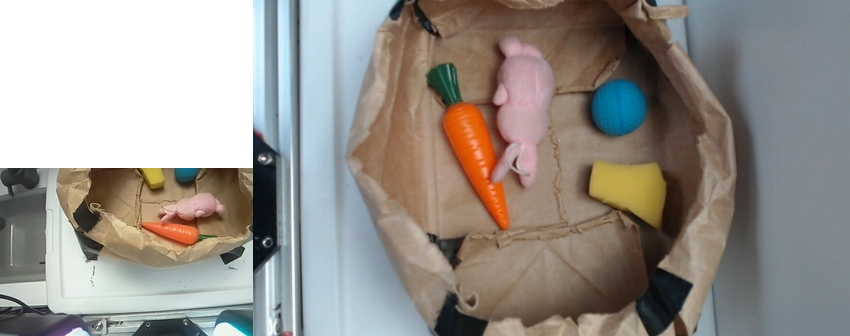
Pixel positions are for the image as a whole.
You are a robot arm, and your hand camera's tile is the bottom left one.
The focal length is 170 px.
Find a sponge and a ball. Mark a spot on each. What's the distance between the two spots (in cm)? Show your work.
Sponge: at (150, 169), depth ~ 27.8 cm
Ball: at (187, 169), depth ~ 27.1 cm
Gap in the image plane ~ 6.2 cm
Depth gap = 27.8 - 27.1 = 0.7 cm
Total distance = sqrt(gap in the image plane**2 + depth gap**2) = sqrt(6.2**2 + 0.7**2) = 6.2 cm
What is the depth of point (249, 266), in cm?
30.6
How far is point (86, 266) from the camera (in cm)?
31.2
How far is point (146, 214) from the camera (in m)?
0.300
